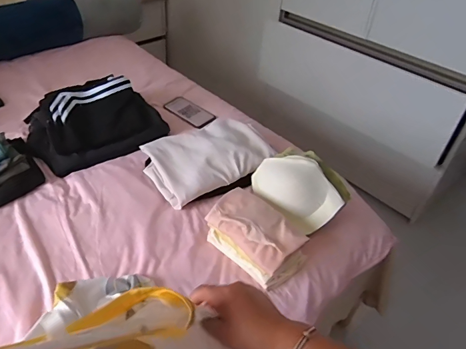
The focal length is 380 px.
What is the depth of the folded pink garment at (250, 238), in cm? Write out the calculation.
Opposite edges: (218, 199), (299, 268)
True size parallel to the image plane ~ 21.1 cm
Apparent size = sqrt((299 - 218)**2 + (268 - 199)**2) = 106 px
Depth = focal length * true size / apparent size = 380 * 21.1 / 106 = 75.6 cm
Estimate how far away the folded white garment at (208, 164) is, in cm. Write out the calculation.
Opposite edges: (152, 182), (256, 131)
True size parallel to the image plane ~ 28.9 cm
Apparent size = sqrt((256 - 152)**2 + (182 - 131)**2) = 116 px
Depth = focal length * true size / apparent size = 380 * 28.9 / 116 = 94.7 cm
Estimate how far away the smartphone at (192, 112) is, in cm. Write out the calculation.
Opposite edges: (170, 100), (208, 123)
True size parallel to the image plane ~ 13.6 cm
Apparent size = sqrt((208 - 170)**2 + (123 - 100)**2) = 44 px
Depth = focal length * true size / apparent size = 380 * 13.6 / 44 = 117.5 cm
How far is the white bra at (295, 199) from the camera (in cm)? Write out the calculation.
Opposite edges: (263, 160), (332, 218)
True size parallel to the image plane ~ 19.6 cm
Apparent size = sqrt((332 - 263)**2 + (218 - 160)**2) = 90 px
Depth = focal length * true size / apparent size = 380 * 19.6 / 90 = 82.8 cm
